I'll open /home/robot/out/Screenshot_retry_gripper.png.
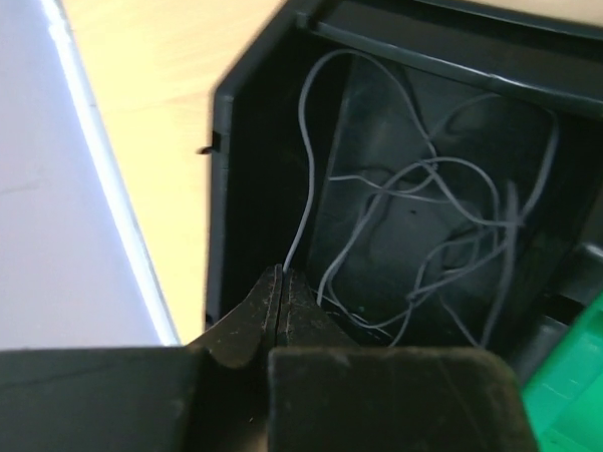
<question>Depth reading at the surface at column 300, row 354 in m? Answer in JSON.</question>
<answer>{"result_m": 0.034}</answer>
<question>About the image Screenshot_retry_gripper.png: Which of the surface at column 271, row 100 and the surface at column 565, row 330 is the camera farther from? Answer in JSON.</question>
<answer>{"result": "surface at column 271, row 100"}</answer>
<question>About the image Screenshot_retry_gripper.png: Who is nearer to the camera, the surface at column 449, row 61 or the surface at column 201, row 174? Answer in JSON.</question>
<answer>{"result": "surface at column 449, row 61"}</answer>
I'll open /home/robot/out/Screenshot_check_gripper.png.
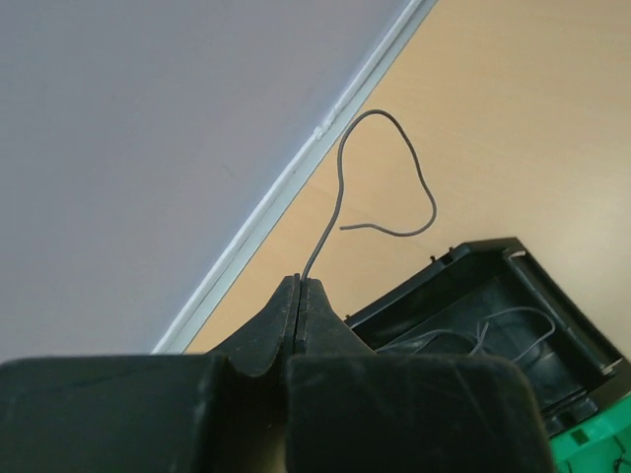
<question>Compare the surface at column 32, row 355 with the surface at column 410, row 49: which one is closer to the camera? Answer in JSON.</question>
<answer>{"result": "surface at column 32, row 355"}</answer>
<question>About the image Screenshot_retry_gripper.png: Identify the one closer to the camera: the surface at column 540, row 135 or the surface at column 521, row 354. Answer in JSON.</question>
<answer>{"result": "surface at column 521, row 354"}</answer>
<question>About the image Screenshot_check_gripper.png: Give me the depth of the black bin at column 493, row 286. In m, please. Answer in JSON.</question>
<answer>{"result_m": 0.317}</answer>
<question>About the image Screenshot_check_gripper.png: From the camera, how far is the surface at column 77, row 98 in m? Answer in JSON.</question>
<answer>{"result_m": 0.280}</answer>
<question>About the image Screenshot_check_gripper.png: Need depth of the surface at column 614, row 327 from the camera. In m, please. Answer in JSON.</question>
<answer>{"result_m": 0.275}</answer>
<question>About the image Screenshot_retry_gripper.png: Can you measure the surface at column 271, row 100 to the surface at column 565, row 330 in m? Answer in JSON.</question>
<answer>{"result_m": 0.113}</answer>
